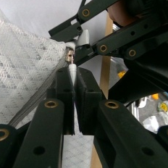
**Which is closest to the camera between the point at x=93, y=108 and the point at x=163, y=15?**
Pretty sure it's the point at x=93, y=108.

**Which is closest to the camera between the point at x=37, y=155 and the point at x=80, y=119?**
Pretty sure it's the point at x=37, y=155.

**Which is closest to the camera between the point at x=71, y=53 and the point at x=147, y=83?**
Pretty sure it's the point at x=71, y=53.

**Compute the norm of the vector from the point at x=71, y=53 to the point at x=80, y=119.**
approx 53 mm

